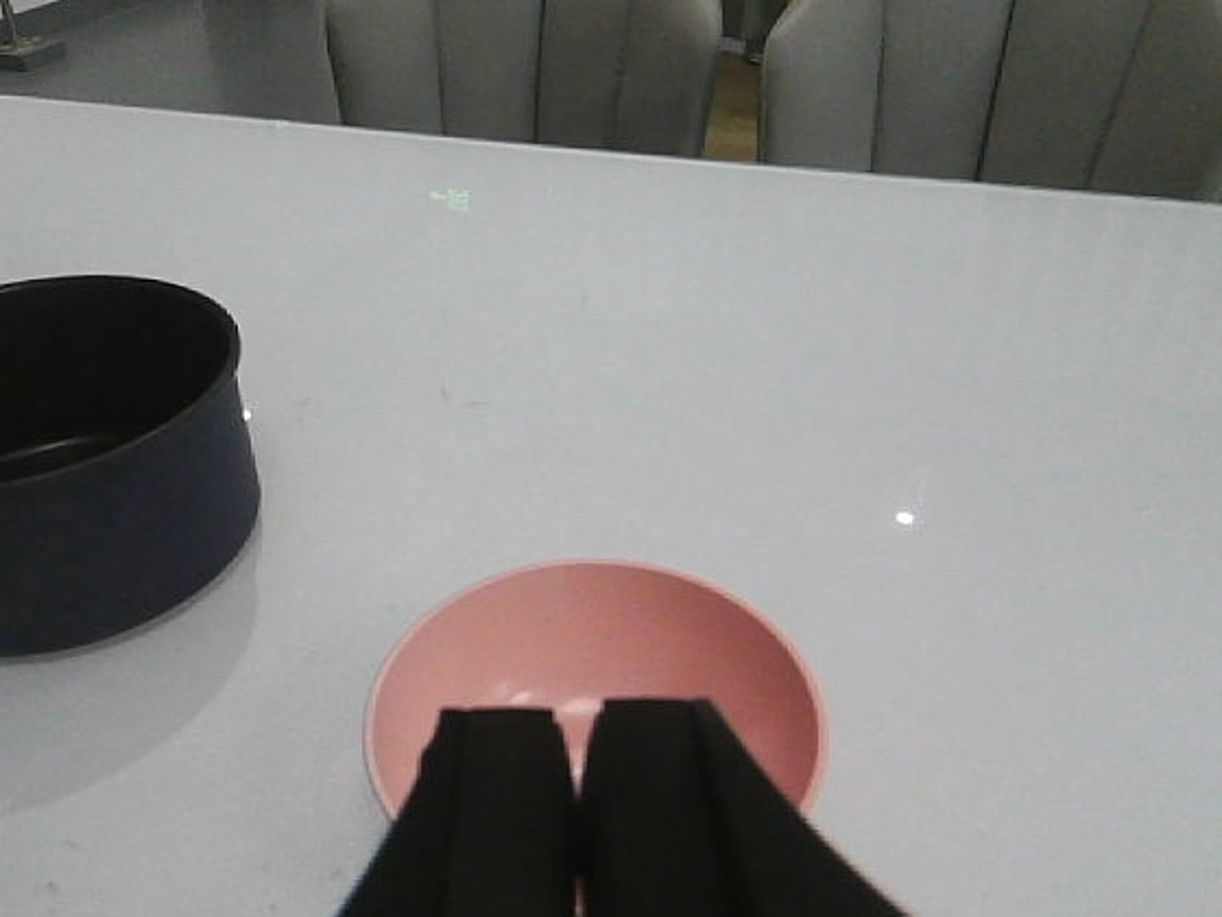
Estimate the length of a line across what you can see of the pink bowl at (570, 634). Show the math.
Real span ≈ 13.2 cm
Opposite edges: (374, 690), (813, 681)
Span in pixels = √((813 − 374)² + (690 − 681)²) = 439 px
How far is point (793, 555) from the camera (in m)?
0.457
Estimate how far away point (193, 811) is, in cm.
35.7
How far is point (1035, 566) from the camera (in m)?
0.449
